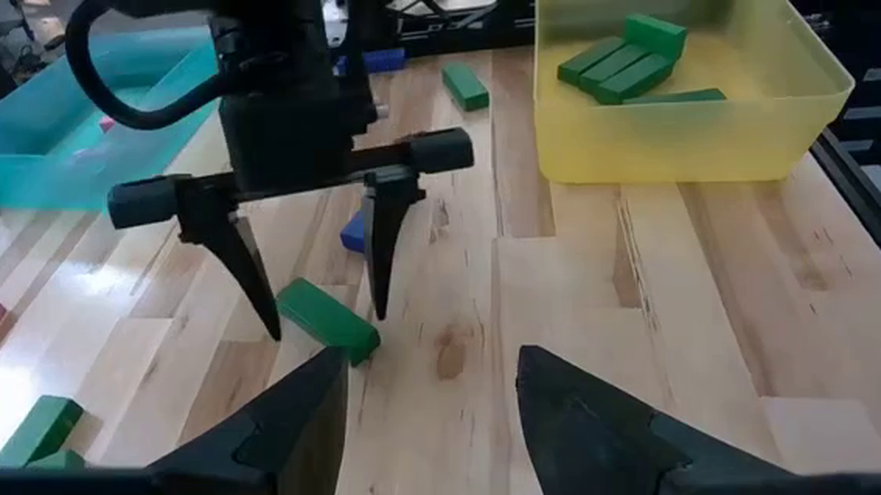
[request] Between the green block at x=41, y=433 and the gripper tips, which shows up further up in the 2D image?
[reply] the gripper tips
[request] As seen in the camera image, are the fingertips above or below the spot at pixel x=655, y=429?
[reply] above
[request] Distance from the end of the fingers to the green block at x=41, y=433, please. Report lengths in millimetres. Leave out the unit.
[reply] 287
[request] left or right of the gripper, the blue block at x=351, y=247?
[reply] left
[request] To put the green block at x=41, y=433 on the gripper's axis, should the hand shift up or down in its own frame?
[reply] down
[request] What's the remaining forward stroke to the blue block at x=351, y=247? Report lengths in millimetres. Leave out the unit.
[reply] 259
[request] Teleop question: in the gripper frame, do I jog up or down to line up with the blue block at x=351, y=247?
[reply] down
